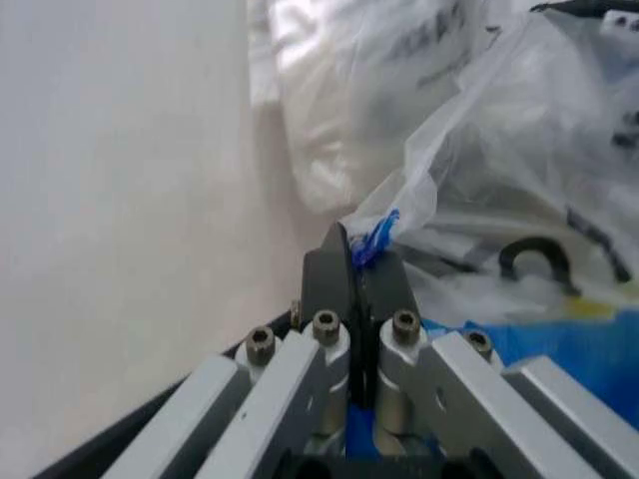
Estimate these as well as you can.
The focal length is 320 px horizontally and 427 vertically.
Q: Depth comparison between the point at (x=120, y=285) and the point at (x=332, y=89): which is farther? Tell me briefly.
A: the point at (x=120, y=285)
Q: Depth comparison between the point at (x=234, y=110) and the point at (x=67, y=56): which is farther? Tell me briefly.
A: the point at (x=234, y=110)
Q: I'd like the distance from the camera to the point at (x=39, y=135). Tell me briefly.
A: 22.5 cm, roughly.
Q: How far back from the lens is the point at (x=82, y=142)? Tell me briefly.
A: Depth: 23.8 cm.
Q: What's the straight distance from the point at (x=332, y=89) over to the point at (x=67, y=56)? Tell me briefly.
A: About 18.4 cm apart.
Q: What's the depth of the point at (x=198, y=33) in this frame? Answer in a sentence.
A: It's 24.5 cm away.
